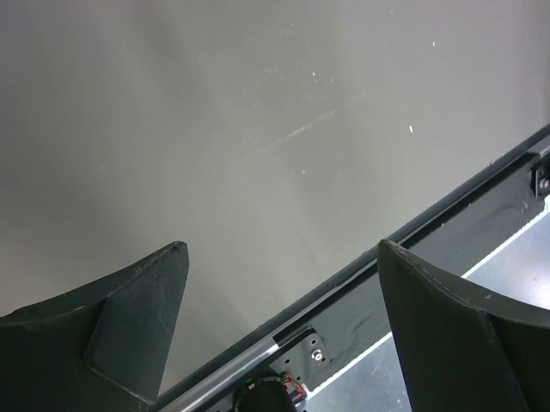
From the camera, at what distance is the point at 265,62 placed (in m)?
0.287

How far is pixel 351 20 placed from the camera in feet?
1.007

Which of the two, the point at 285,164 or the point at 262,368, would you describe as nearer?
the point at 285,164

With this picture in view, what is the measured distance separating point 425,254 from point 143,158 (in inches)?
15.21

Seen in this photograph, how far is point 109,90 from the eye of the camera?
0.245 metres

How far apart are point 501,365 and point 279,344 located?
0.377m

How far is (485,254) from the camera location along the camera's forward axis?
0.533 meters

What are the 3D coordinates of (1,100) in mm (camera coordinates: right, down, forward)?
(-185, -70, 221)

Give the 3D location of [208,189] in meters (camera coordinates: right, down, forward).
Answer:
(-0.064, -0.016, 0.304)

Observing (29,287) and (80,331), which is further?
(29,287)

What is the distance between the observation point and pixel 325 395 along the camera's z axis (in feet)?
1.588

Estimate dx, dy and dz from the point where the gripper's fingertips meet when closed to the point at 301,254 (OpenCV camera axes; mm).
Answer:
(24, 35, 229)

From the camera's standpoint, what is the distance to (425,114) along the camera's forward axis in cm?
38.6

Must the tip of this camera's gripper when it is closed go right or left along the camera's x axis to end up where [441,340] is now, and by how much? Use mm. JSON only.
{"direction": "right", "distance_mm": 42}

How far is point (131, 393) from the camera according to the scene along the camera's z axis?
0.095m

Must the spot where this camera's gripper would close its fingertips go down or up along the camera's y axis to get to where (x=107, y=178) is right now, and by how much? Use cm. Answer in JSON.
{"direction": "up", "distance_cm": 4.2}

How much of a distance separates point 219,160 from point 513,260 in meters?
0.560

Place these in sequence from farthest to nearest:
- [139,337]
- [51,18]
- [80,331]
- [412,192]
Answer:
[412,192], [51,18], [139,337], [80,331]

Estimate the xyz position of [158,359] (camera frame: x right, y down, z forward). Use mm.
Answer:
(-42, 53, 115)

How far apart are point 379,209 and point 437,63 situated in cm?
17.5

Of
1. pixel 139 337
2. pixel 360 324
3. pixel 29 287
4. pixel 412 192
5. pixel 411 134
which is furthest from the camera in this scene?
pixel 360 324

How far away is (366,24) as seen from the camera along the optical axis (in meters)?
0.315

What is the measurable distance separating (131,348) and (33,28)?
0.229 metres

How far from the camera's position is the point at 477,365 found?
0.072 meters

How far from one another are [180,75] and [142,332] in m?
0.217

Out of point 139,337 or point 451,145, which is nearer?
point 139,337

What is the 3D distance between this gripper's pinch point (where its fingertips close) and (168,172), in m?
0.172
